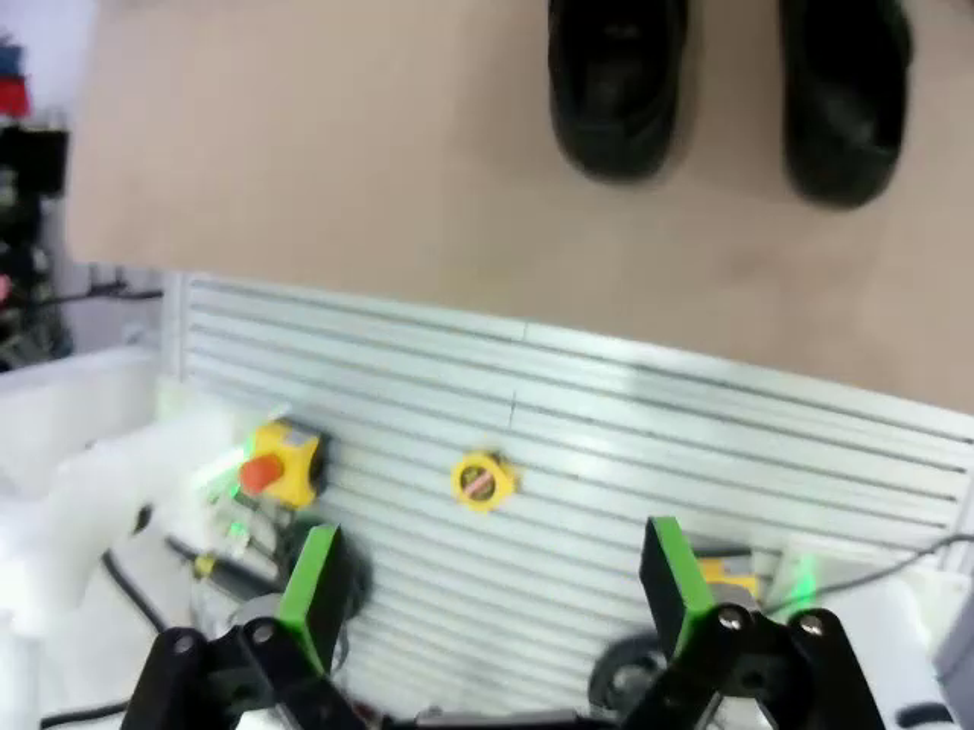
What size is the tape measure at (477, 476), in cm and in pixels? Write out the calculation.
Actual span: about 5.7 cm
Endpoints: (462, 461), (502, 500)
Span in the image = sqrt((502 - 462)^2 + (500 - 461)^2) = 56 px
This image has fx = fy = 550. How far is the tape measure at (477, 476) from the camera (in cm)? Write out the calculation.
Distance from the camera = focal length * actual span / span in the image = 550 * 5.7 / 56 = 56.0 cm
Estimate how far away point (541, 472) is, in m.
0.547
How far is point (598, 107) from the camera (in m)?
0.256
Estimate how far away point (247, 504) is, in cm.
64.9
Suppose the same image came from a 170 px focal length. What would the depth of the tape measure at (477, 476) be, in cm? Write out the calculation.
Distance from the camera = focal length * actual span / span in the image = 170 * 5.7 / 56 = 17.3 cm
